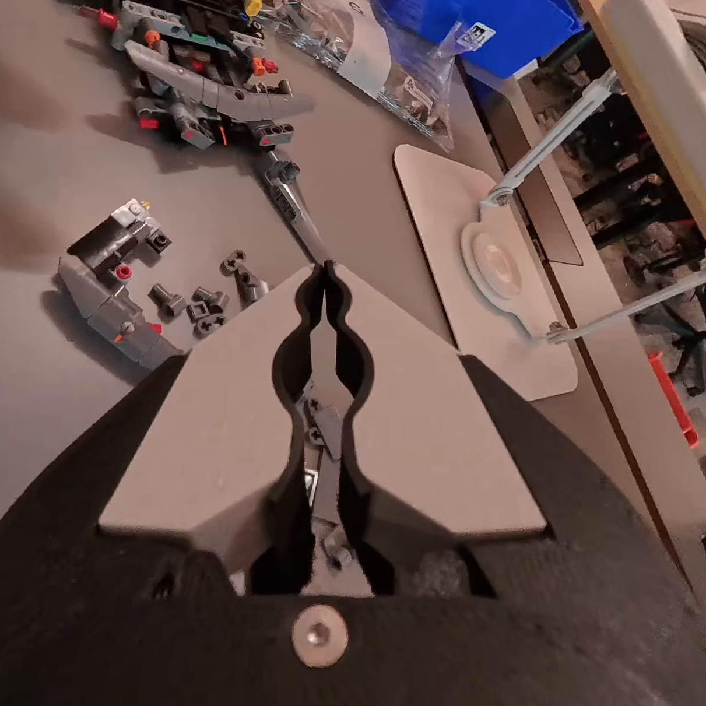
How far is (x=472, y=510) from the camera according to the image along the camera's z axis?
70mm

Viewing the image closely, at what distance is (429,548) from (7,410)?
0.154m

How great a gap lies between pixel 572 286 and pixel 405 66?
285 mm

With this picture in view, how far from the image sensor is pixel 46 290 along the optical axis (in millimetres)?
173

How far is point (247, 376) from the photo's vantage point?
0.089 meters

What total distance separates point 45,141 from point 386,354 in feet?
0.634

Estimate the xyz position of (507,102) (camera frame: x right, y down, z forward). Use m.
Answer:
(0.200, -0.330, 0.601)

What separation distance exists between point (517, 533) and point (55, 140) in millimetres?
232

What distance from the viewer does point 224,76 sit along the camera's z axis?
26.0 cm

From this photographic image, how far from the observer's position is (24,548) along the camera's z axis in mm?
61

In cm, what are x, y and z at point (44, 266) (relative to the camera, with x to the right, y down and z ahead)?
(-12.2, -3.5, 17.5)

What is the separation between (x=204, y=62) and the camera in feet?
0.836

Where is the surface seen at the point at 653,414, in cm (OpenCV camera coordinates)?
(31.7, 6.1, 52.8)

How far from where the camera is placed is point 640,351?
1.878ft

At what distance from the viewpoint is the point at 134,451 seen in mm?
74

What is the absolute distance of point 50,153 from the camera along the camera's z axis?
0.190 meters
